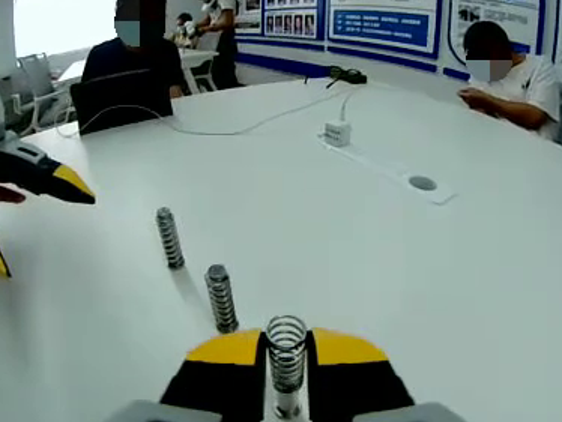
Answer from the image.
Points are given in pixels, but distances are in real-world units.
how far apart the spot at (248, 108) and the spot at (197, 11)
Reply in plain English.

Best guess: 169.9 inches.

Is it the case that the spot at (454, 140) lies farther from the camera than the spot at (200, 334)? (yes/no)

Yes.

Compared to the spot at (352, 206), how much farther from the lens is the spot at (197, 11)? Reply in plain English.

Depth difference is 138.3 inches.

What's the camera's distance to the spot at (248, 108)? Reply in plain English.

Roughly 27.4 inches from the viewpoint.

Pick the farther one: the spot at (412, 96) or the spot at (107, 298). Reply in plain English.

The spot at (412, 96) is more distant.

